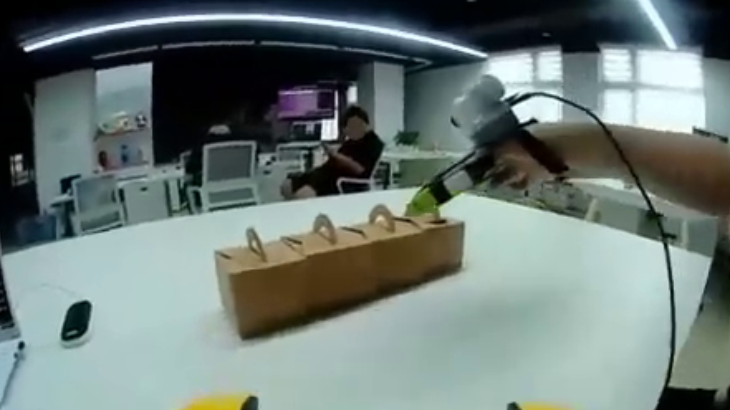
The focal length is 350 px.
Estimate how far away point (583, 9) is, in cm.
281.7
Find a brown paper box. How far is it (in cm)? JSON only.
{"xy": [260, 275], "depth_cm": 37.6}
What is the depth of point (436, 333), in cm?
39.7
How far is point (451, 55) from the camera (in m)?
5.481
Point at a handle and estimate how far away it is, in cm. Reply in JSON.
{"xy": [250, 233], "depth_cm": 41.0}
